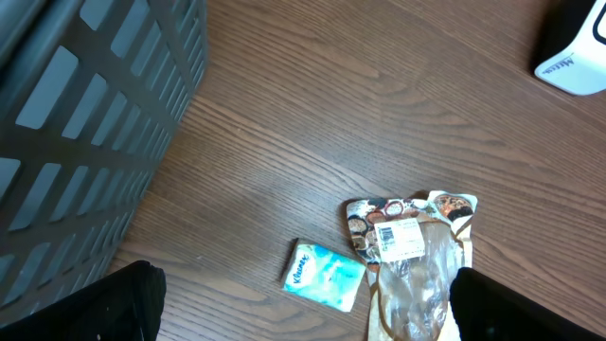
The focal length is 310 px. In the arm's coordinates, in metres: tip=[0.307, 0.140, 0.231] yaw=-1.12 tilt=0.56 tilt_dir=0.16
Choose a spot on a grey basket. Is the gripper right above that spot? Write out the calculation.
Grey basket: at (104, 58)
Where the gripper would land: (262, 220)
Gap right in the picture ~ -0.076 m
Gap up in the picture ~ 0.081 m
Picture right, in the arm's axes = (cos(yaw), sin(yaw)) = (cos(-1.12), sin(-1.12)) = (0.436, -0.900)
Picture up, in the arm's axes = (-sin(yaw), cos(yaw)) = (0.900, 0.436)
Move = gap right * picture right + gap up * picture up = -0.076 * (0.436, -0.900) + 0.081 * (0.900, 0.436) = (0.040, 0.104) m
Goal = tip + move = (0.307, 0.140) + (0.040, 0.104) = (0.347, 0.244) m
Length of the move = sqrt(0.040**2 + 0.104**2) = 0.111 m
Lined up (within 0.02 m)? 0.111 >= 0.02, so no
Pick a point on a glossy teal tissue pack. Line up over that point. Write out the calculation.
Glossy teal tissue pack: at (323, 275)
Where the gripper would land: (262, 220)
Gap right in the picture ~ 0.060 m
Gap up in the picture ~ -0.053 m
Picture right, in the arm's axes = (cos(yaw), sin(yaw)) = (cos(-1.12), sin(-1.12)) = (0.436, -0.900)
Picture up, in the arm's axes = (-sin(yaw), cos(yaw)) = (0.900, 0.436)
Move = gap right * picture right + gap up * picture up = 0.060 * (0.436, -0.900) + (-0.053) * (0.900, 0.436) = (-0.022, -0.077) m
Goal = tip + move = (0.307, 0.140) + (-0.022, -0.077) = (0.285, 0.063) m
Length of the move = sqrt((-0.022)**2 + (-0.077)**2) = 0.080 m
Lined up before the move (within 0.02 m)? 0.080 >= 0.02, so no
